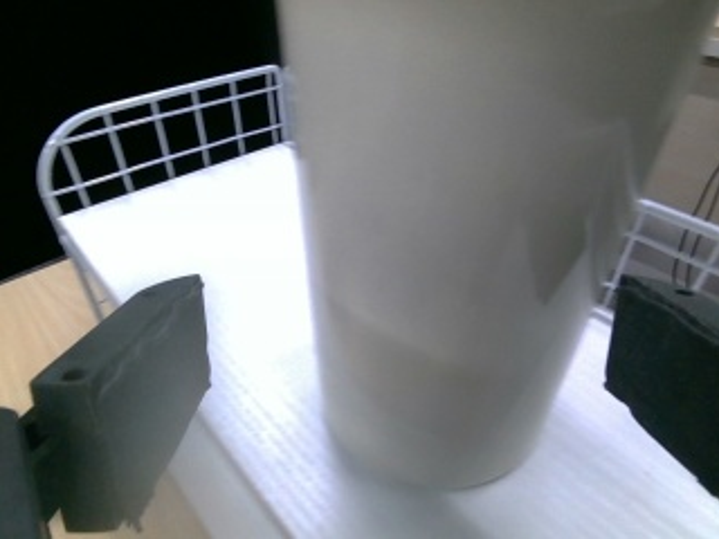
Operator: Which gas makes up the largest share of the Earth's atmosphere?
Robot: Nitrogen.
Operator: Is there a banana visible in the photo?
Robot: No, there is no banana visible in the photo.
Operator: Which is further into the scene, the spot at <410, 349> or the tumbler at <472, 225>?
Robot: I think the spot at <410, 349>.
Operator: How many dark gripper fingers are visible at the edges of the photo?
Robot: Two gripper fingers.
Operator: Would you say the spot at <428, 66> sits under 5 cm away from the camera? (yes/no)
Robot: no
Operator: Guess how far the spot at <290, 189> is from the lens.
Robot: I'd estimate 28.6 cm.
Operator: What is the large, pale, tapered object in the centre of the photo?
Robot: It appears to be a cup or a similar tapered container.
